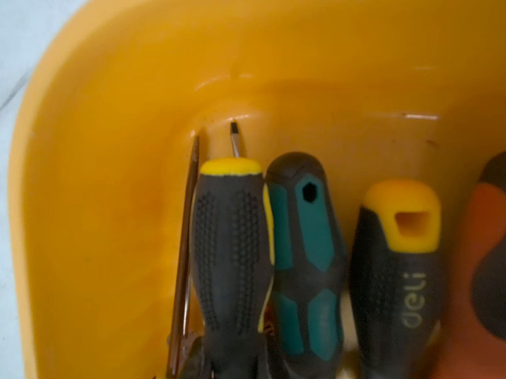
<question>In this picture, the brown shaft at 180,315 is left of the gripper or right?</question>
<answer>left</answer>
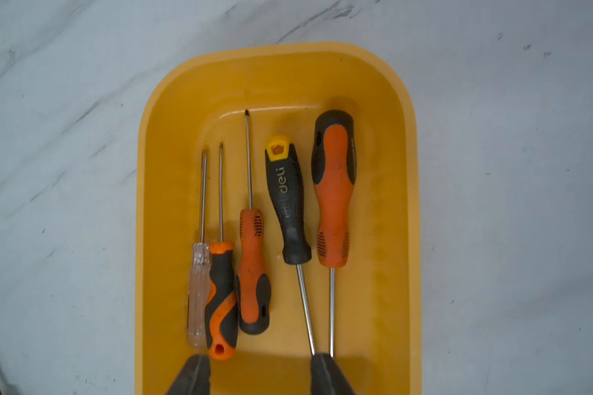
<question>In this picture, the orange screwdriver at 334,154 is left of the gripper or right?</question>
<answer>right</answer>
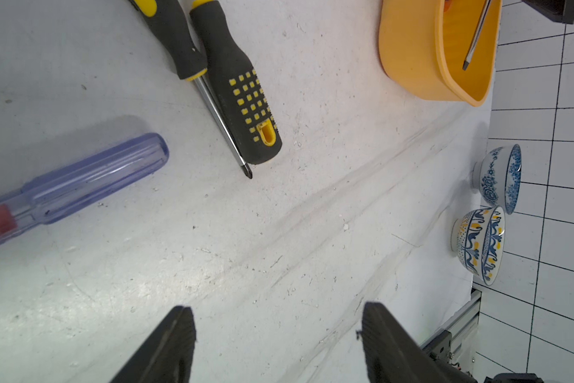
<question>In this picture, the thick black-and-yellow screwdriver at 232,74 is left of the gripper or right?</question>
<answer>left</answer>
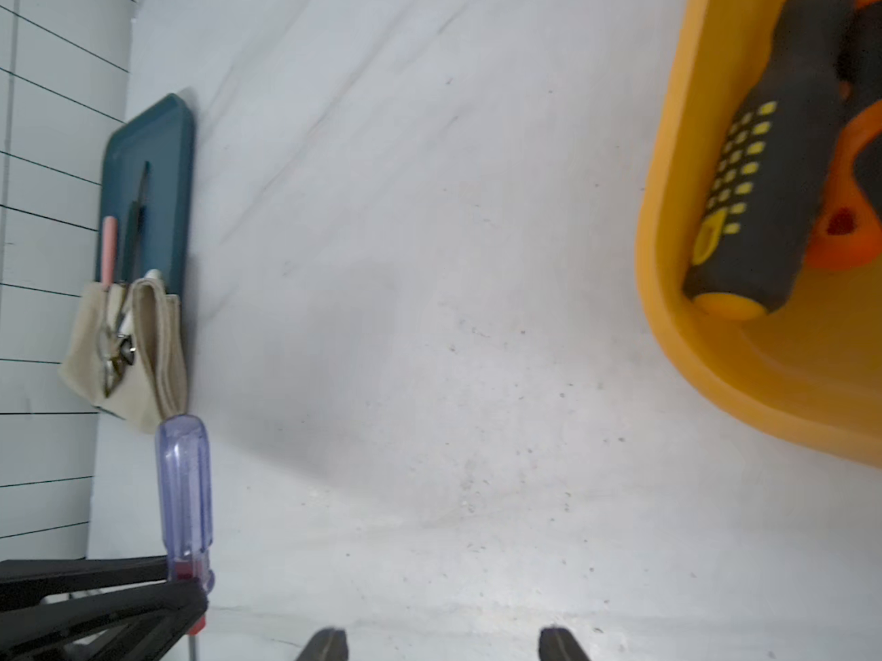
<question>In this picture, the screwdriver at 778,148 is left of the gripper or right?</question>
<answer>right</answer>
